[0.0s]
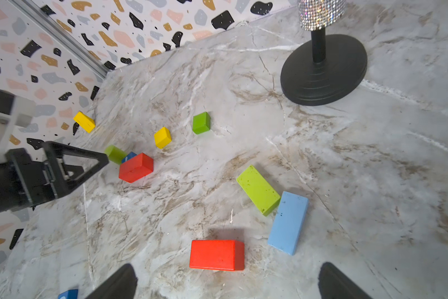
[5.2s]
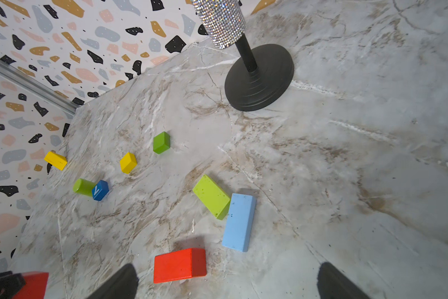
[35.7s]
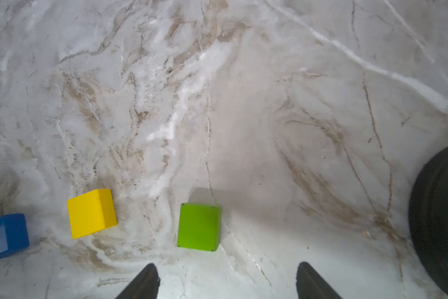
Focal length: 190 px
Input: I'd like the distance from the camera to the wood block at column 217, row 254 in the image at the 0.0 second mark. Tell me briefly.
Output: Roughly 214 mm.
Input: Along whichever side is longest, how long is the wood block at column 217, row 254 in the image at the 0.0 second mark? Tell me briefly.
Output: It's 65 mm long.
